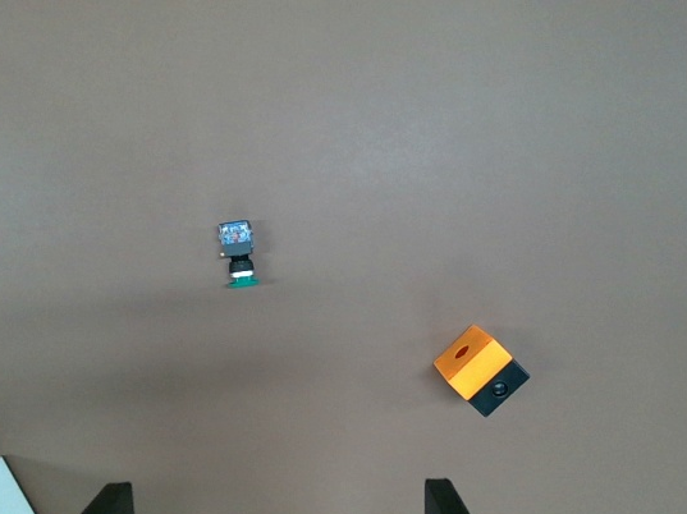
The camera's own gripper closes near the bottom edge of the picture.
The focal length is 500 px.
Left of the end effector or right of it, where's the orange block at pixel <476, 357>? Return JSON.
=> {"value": "right"}
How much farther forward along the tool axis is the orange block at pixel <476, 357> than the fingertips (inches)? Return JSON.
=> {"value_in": 15.4}
